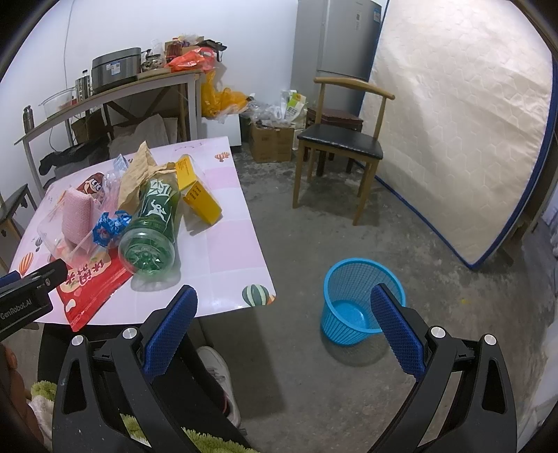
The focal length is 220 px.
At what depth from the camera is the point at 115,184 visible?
304 mm

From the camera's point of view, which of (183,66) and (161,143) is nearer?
(183,66)

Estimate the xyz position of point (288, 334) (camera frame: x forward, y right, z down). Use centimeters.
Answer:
(65.7, 1.1, 35.0)

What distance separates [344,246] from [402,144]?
0.90m

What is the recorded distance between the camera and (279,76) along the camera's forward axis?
1.82 metres

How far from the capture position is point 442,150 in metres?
0.97

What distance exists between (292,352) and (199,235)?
1.704 feet

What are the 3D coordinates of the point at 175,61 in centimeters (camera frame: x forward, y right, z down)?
(72.7, -55.7, -85.4)

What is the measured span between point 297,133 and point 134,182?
1.55 m

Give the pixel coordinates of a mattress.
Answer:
(464, 132)

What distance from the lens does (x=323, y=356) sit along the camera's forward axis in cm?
60.1

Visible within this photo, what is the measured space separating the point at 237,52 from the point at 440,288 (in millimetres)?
2468

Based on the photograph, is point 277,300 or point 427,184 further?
point 427,184

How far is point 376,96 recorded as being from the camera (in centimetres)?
136.7

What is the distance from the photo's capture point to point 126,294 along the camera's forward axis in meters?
0.21

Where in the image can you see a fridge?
(342, 38)

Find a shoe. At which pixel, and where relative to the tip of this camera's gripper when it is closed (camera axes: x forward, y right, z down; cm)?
(220, 376), offset (32.2, -17.3, 35.5)

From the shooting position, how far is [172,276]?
0.24 metres

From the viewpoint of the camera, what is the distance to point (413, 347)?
0.06 m

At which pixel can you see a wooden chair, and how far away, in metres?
(338, 139), 0.921 metres

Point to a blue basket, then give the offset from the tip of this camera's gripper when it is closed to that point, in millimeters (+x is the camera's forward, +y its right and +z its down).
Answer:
[359,300], offset (586, 270, 220)

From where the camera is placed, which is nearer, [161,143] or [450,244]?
[450,244]
